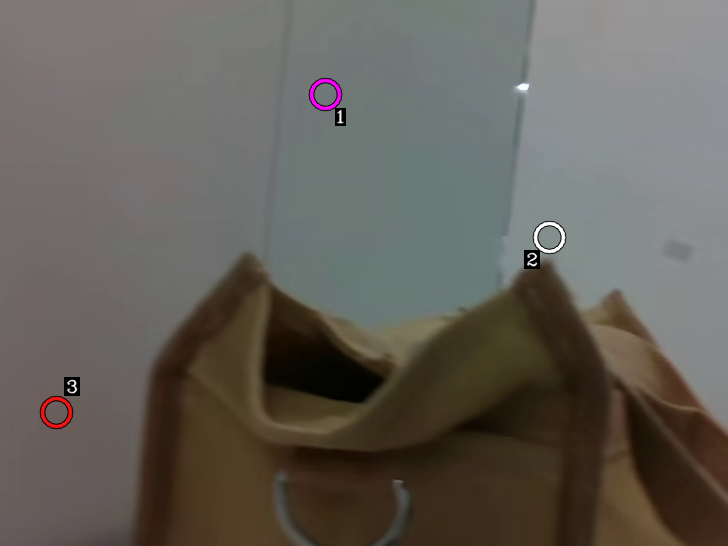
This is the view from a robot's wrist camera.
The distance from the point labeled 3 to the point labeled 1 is three hundred twenty-three millimetres.
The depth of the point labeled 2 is eight hundred forty-two millimetres.
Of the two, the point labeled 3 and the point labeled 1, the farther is the point labeled 1.
